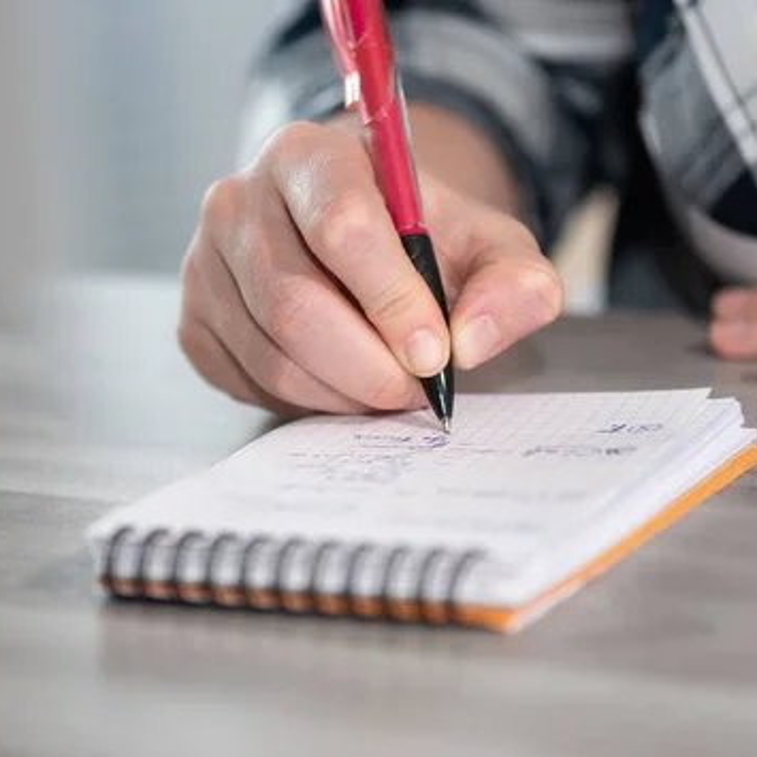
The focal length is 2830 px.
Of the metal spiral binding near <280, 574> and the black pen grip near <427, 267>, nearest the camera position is the metal spiral binding.
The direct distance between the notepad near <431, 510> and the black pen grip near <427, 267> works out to 11 cm.
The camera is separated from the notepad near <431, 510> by 64 cm.
